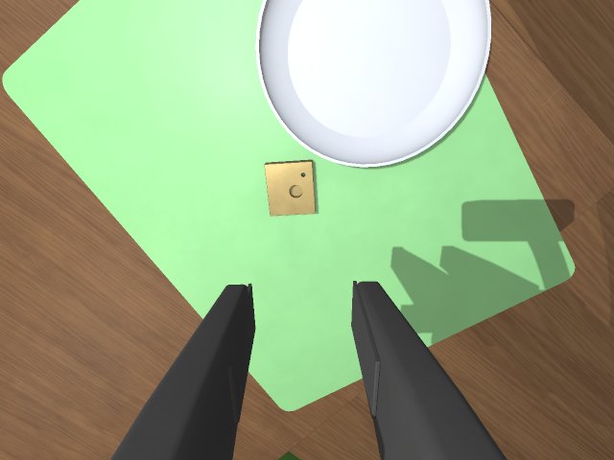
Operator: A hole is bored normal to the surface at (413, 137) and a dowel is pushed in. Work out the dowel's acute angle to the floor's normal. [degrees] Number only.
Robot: 36
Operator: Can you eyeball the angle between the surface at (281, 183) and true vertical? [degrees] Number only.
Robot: 90
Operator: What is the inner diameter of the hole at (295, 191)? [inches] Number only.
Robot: 0.6
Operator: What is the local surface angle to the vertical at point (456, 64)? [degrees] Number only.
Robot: 62
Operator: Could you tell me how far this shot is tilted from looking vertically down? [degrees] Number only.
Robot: 20
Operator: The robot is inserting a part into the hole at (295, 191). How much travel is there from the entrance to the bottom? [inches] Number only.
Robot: 0.4
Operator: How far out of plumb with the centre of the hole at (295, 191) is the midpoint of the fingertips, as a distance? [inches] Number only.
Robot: 1.6
